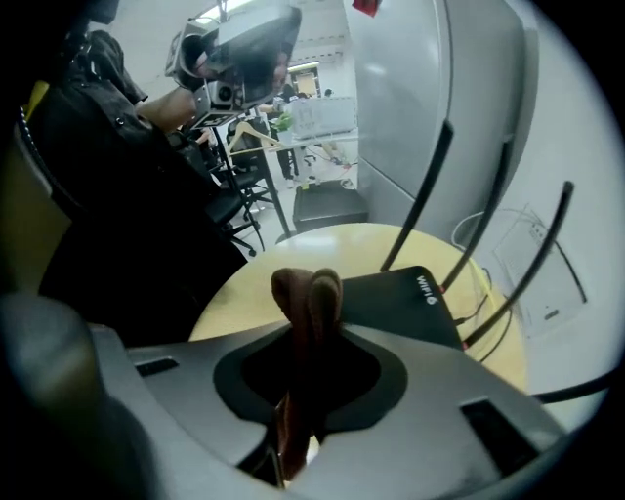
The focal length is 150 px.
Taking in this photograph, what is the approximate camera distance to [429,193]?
0.378ft

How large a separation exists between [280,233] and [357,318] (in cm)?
142.0

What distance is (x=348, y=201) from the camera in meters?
0.773

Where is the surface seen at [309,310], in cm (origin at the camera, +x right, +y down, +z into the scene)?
(-0.3, 4.0, 8.8)

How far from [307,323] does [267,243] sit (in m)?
1.411

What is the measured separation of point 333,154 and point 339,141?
6.603ft

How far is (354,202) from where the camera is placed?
0.762 metres

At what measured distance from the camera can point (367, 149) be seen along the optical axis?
60.3 centimetres

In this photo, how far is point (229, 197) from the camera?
1101 millimetres

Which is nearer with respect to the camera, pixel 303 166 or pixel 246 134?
pixel 246 134

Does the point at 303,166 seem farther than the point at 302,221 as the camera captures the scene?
Yes

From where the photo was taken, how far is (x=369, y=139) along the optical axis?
55.7 centimetres

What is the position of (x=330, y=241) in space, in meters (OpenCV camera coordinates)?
(0.033, -0.009, 0.290)

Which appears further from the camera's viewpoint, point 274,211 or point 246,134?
point 274,211

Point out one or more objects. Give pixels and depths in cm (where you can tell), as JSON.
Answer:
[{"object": "cloth", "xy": [309, 293]}, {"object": "bench", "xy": [322, 243], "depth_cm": 28.9}]

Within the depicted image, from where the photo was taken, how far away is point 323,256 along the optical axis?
0.269m

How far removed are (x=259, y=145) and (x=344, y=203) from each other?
55.7 cm

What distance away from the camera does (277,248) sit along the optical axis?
295mm
